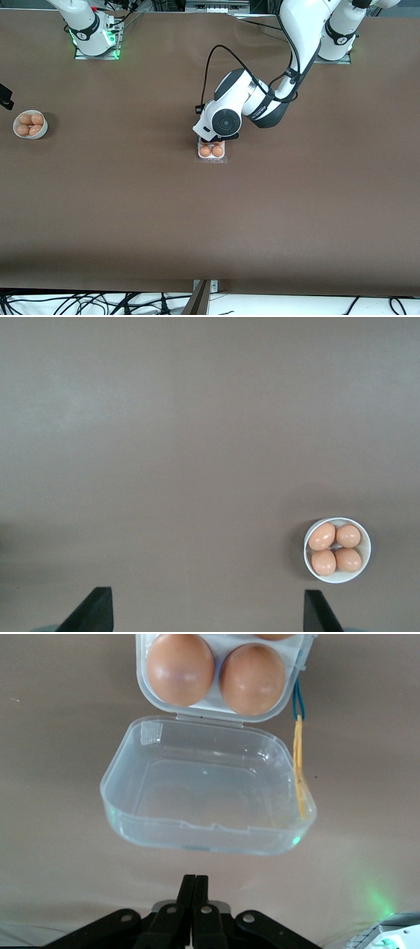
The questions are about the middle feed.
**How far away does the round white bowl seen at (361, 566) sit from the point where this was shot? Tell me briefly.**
About 55.9 centimetres.

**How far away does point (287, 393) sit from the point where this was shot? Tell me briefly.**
About 56.7 centimetres.

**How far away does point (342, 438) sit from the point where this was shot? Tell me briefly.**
About 57.3 centimetres.

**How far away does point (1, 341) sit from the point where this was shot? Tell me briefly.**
About 57.5 centimetres.

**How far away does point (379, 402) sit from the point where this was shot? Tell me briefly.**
About 56.3 centimetres.

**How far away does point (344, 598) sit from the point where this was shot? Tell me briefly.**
About 60.8 centimetres.

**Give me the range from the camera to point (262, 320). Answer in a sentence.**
I'd estimate 55.4 centimetres.

